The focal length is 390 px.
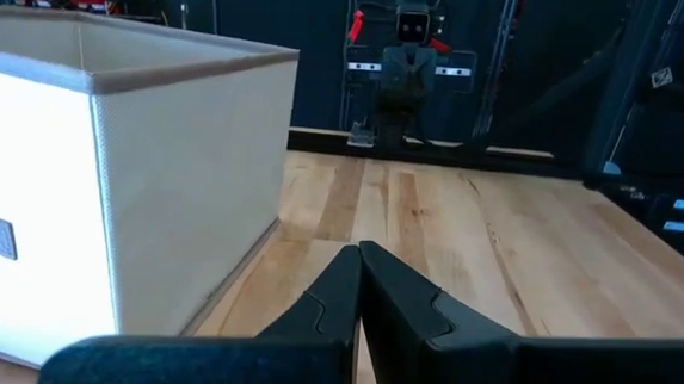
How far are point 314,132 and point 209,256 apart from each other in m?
0.571

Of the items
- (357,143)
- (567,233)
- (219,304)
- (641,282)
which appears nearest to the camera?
(219,304)

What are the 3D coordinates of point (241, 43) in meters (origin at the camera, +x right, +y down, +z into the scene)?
(-0.111, -0.165, 0.424)

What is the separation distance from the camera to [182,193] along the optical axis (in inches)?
10.10

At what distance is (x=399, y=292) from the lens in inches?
2.93

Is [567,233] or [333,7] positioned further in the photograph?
[333,7]

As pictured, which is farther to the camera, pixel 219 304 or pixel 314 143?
pixel 314 143

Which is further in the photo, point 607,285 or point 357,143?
point 357,143

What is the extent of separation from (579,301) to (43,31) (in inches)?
24.54

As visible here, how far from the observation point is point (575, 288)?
0.405 metres

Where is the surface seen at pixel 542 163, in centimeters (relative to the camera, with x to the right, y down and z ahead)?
(38.0, -5.3, 74.1)

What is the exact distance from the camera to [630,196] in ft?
2.350

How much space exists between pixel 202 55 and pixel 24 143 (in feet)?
0.910

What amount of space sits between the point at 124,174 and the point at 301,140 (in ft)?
1.971

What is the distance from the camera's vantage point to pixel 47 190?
19.8 centimetres

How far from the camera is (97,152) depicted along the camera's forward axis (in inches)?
7.14

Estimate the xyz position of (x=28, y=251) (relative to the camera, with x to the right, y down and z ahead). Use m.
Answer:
(-0.185, 0.035, 0.219)

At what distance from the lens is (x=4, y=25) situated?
36.6cm

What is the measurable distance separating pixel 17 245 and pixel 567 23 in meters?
1.362

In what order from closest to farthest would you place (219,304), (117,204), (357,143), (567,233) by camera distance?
(117,204) < (219,304) < (567,233) < (357,143)

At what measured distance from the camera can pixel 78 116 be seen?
0.176 metres

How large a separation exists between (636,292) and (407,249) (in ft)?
0.780

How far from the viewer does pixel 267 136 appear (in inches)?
15.25
